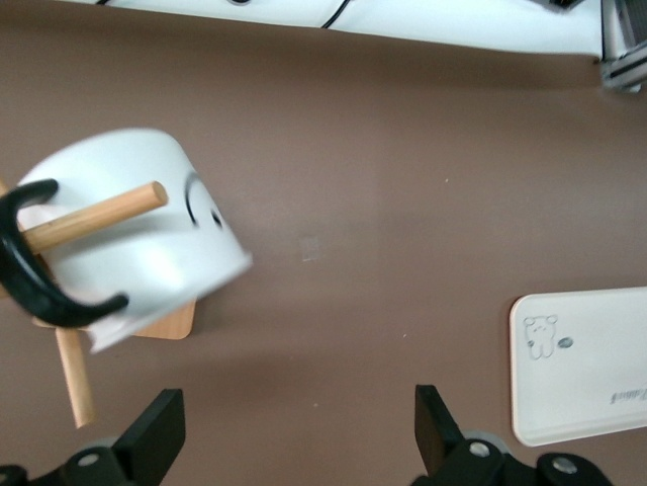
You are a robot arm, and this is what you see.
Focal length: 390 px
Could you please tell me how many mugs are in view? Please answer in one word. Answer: One
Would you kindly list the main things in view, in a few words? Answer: White mug, wooden rack, white tray, black gripper fingers
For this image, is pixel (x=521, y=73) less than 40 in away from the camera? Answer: yes
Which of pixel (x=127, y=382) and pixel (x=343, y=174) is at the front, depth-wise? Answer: The nearer one is pixel (x=127, y=382).
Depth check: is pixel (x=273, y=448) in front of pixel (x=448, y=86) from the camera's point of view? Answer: yes
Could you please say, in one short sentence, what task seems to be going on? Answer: A robot seems to be hanging a mug on a wooden rack or taking it off.
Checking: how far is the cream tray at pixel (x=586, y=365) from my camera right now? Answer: It's 23.6 in away.
